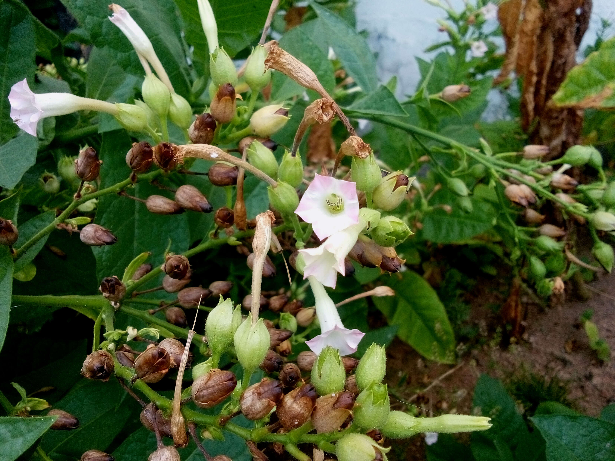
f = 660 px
does the green pointed bud at (222, 327) sit closer to the lens than the trumpet-shaped flower at (48, 106) does
Return a boolean.
true

does the brown dried seed capsule at (296, 407) sit closer to the lens than the flower tube at (331, 324) does
Return a boolean.
true

does the unopened flower bud at (328, 372) sit closer to the lens than the point at (228, 16) does
Return a boolean.
true

